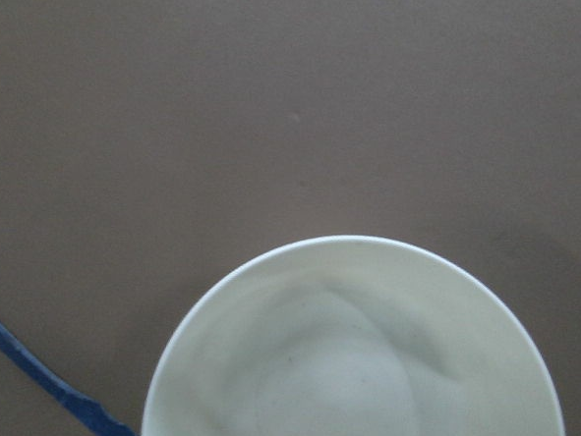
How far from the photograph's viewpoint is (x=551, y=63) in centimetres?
19.3

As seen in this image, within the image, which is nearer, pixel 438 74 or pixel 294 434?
pixel 294 434

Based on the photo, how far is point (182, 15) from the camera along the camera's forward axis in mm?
192

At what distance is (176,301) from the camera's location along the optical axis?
18.0 cm

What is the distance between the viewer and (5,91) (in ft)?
0.612

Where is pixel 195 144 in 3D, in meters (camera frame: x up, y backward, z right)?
(0.030, -0.186, -0.039)

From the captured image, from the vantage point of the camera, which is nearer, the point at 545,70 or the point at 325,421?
the point at 325,421

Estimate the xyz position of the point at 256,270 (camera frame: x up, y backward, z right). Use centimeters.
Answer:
(-1.8, -15.6, -1.2)

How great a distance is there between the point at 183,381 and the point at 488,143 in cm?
14.9

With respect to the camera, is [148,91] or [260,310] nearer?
[260,310]

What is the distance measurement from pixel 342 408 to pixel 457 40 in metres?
0.157

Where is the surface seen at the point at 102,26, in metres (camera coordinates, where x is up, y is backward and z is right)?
(0.080, -0.191, -0.079)

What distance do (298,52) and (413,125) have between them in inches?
2.22

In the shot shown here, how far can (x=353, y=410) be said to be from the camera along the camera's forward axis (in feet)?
0.566

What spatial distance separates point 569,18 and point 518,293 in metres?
0.119

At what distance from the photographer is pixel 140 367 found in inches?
6.96

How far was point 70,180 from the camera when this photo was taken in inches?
7.23

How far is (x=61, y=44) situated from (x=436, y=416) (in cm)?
20.9

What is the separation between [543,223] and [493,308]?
5.7 centimetres

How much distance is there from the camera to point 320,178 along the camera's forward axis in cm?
18.6

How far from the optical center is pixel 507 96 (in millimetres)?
191
